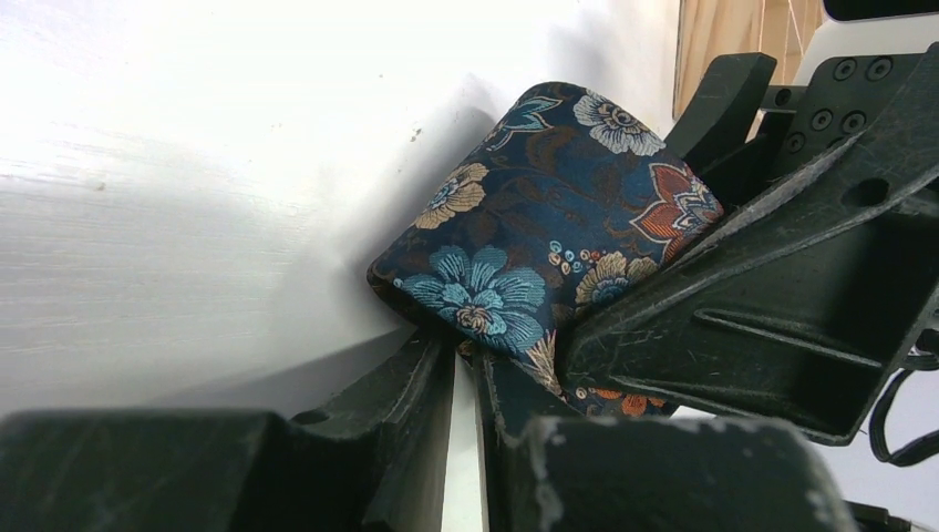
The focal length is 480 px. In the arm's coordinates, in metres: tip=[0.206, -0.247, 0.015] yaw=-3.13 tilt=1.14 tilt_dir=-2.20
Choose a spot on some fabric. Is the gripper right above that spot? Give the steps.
Fabric: pixel (568, 207)
Going straight down, the gripper lands at: (460, 324)
Gap right in the picture ≈ -0.006 m, after correcting for the viewing angle (in raw pixels, the point is right of the landing spot)
Gap up in the picture ≈ 0.034 m
Picture right, in the arm's axes = (cos(yaw), sin(yaw)) = (cos(-3.13), sin(-3.13)) = (-1.000, -0.012)
Picture up, in the arm's axes = (-sin(yaw), cos(yaw)) = (0.012, -1.000)
Move = gap right × picture right + gap up × picture up = -0.006 × (-1.000, -0.012) + 0.034 × (0.012, -1.000) = (0.006, -0.034) m
Target = tip + move = (0.206, -0.247) + (0.006, -0.034) = (0.212, -0.281) m
Distance to move = √(0.006² + (-0.034)²) = 0.035 m
Lined up (within 0.02 m)? 0.035 ≥ 0.02, so no
